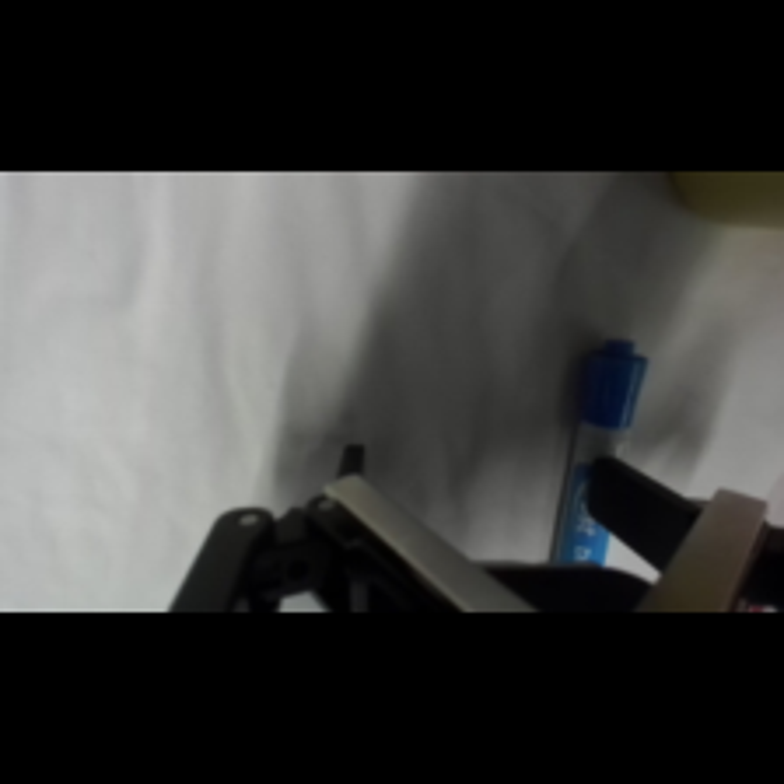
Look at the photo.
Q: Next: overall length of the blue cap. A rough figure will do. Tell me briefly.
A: Somewhere around 3 cm.
